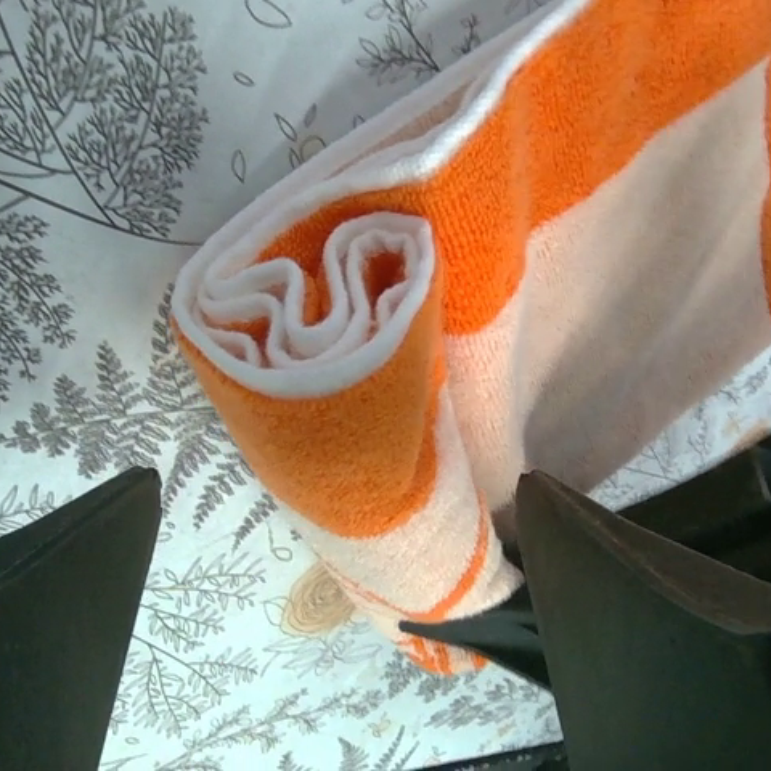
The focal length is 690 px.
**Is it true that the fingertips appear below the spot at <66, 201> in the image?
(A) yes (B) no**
(A)

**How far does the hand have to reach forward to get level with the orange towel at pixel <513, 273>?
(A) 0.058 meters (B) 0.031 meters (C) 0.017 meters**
(A)

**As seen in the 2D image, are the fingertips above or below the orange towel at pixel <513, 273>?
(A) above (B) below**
(B)

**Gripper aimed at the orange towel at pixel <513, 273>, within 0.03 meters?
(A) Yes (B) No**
(B)

